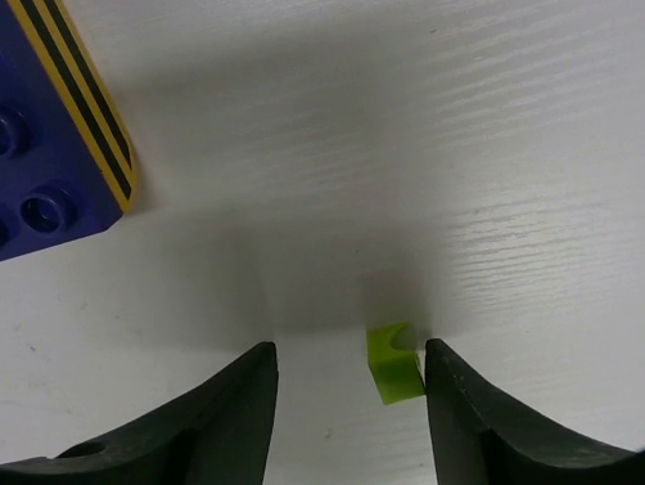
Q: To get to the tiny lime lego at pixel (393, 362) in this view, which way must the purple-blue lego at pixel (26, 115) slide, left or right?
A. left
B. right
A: B
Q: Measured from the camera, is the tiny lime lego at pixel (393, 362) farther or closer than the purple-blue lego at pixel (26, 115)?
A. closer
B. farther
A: B
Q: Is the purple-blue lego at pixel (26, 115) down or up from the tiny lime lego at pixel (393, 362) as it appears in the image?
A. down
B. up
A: B
